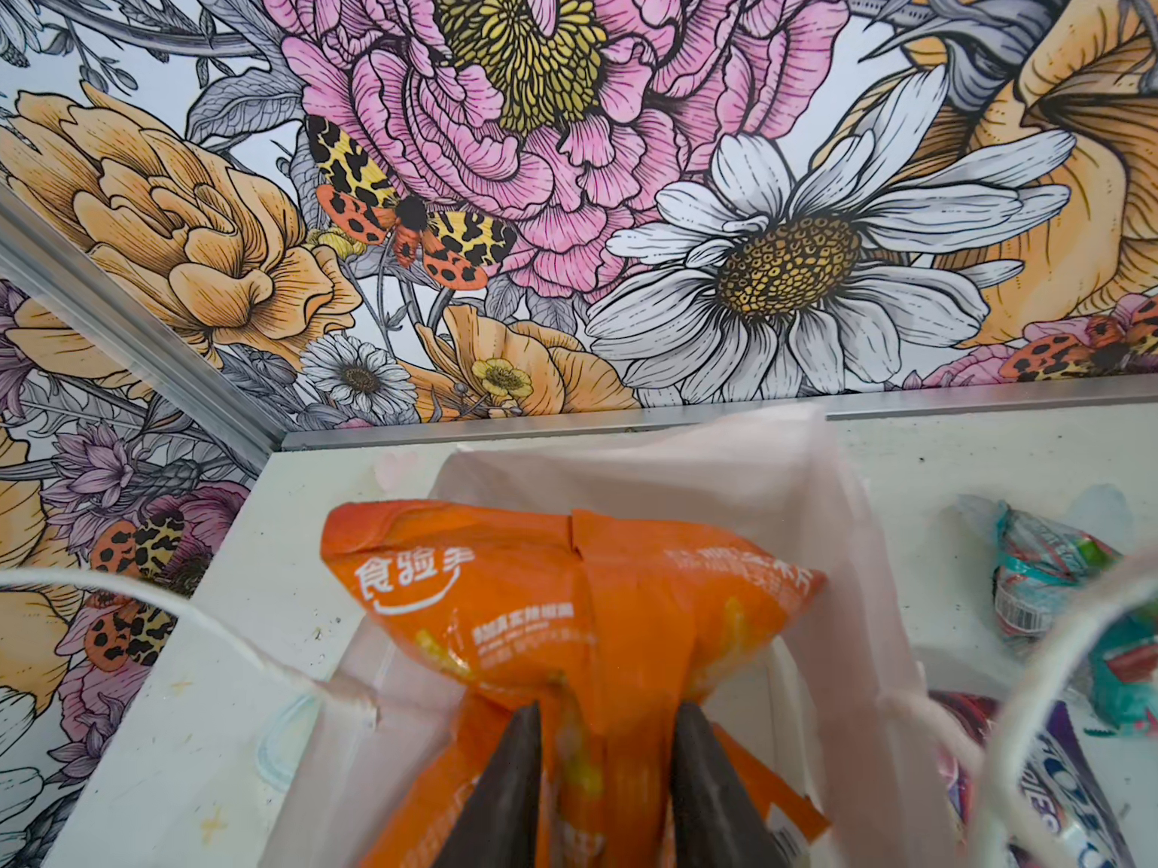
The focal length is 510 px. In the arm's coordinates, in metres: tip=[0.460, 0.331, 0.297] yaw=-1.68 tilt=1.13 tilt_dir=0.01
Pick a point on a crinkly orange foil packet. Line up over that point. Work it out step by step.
Crinkly orange foil packet: pixel (575, 590)
Spot straight below the gripper: (597, 734)
Gap right in the image ≈ 0.001 m
Gap up in the image ≈ 0.018 m
Image right, in the arm's axes = (cos(yaw), sin(yaw)) = (cos(-1.68), sin(-1.68)) = (-0.109, -0.994)
Image up, in the arm's axes = (-sin(yaw), cos(yaw)) = (0.994, -0.109)
Move = gap right * image right + gap up * image up = 0.001 * (-0.109, -0.994) + 0.018 * (0.994, -0.109) = (0.018, -0.003) m
Target = tip + move = (0.460, 0.331) + (0.018, -0.003) = (0.478, 0.328) m
Length of the move = sqrt(0.018^2 + (-0.003)^2) = 0.018 m
Already lined up (within 0.02 m)? 0.018 < 0.02, so yes
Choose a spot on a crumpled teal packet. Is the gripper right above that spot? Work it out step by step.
Crumpled teal packet: pixel (1052, 582)
Spot straight below the gripper: (597, 734)
Gap right in the image ≈ 0.207 m
Gap up in the image ≈ 0.095 m
Image right, in the arm's axes = (cos(yaw), sin(yaw)) = (cos(-1.68), sin(-1.68)) = (-0.109, -0.994)
Image up, in the arm's axes = (-sin(yaw), cos(yaw)) = (0.994, -0.109)
Move = gap right * image right + gap up * image up = 0.207 * (-0.109, -0.994) + 0.095 * (0.994, -0.109) = (0.072, -0.216) m
Target = tip + move = (0.460, 0.331) + (0.072, -0.216) = (0.532, 0.115) m
Length of the move = sqrt(0.072^2 + (-0.216)^2) = 0.228 m
Lined up (within 0.02 m)? 0.228 >= 0.02, so no
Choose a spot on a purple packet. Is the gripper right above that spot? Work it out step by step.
Purple packet: pixel (1061, 780)
Spot straight below the gripper: (597, 734)
Gap right in the image ≈ 0.174 m
Gap up in the image ≈ 0.008 m (measured parallel to the ground, though from here the point appears below the landing spot)
Image right, in the arm's axes = (cos(yaw), sin(yaw)) = (cos(-1.68), sin(-1.68)) = (-0.109, -0.994)
Image up, in the arm's axes = (-sin(yaw), cos(yaw)) = (0.994, -0.109)
Move = gap right * image right + gap up * image up = 0.174 * (-0.109, -0.994) + 0.008 * (0.994, -0.109) = (-0.011, -0.174) m
Target = tip + move = (0.460, 0.331) + (-0.011, -0.174) = (0.449, 0.157) m
Length of the move = sqrt((-0.011)^2 + (-0.174)^2) = 0.174 m
Lined up (within 0.02 m)? 0.174 >= 0.02, so no
